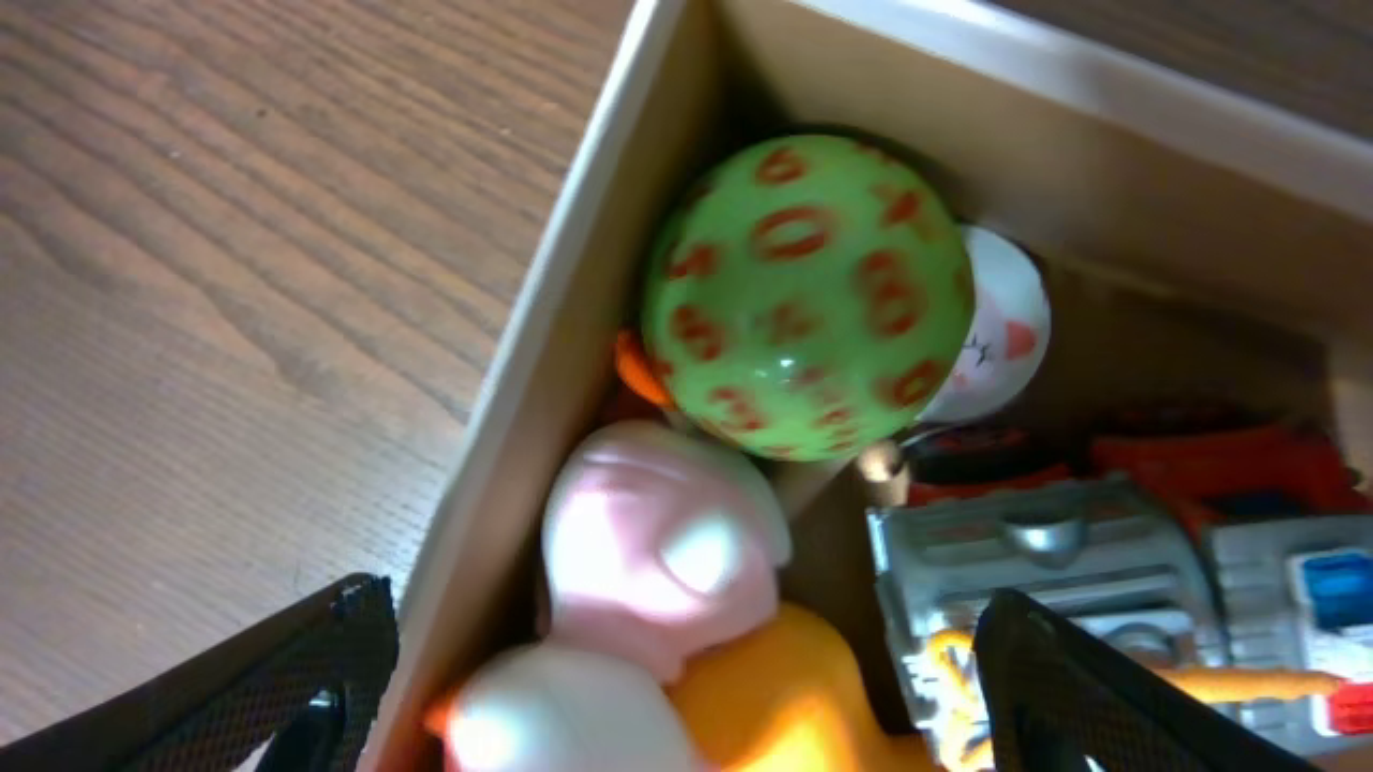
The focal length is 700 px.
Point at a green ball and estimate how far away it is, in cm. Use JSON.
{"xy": [807, 299], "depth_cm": 12.3}
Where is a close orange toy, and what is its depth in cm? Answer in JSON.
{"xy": [769, 700], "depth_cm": 14.1}
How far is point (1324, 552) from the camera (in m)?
0.113
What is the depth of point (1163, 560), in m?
0.118
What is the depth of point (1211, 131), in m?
0.097
